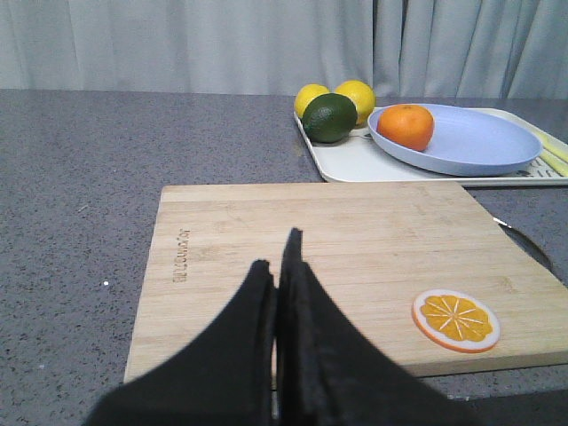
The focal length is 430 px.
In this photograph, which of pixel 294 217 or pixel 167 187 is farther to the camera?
pixel 167 187

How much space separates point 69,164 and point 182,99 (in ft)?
0.932

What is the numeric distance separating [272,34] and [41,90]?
41.4 centimetres

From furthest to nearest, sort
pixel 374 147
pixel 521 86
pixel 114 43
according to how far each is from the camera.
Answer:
pixel 521 86
pixel 114 43
pixel 374 147

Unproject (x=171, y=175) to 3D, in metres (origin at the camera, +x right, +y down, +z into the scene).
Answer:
(-0.133, -0.021, 0.513)

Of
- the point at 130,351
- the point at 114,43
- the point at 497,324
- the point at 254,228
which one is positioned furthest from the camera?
the point at 114,43

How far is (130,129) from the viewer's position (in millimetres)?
633

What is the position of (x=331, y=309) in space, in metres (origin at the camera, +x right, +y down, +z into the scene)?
(0.010, 0.025, 0.092)

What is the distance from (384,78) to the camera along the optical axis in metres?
0.832

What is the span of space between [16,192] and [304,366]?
0.481 meters

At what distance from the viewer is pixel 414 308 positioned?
1.033 ft

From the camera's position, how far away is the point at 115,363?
282 millimetres

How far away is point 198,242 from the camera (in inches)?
14.63

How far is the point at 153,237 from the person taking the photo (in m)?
0.376

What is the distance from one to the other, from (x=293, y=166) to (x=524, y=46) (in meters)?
0.589

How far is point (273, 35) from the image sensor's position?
30.15 inches

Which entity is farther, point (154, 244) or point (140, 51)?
point (140, 51)

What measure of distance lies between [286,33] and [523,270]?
1.850 ft

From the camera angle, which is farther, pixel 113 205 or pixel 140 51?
pixel 140 51

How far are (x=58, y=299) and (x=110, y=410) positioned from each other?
31.6 centimetres

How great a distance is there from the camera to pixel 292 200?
1.460 feet

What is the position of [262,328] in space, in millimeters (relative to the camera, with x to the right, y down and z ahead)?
(-5, 28, 89)

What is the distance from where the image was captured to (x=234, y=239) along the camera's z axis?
38.0cm
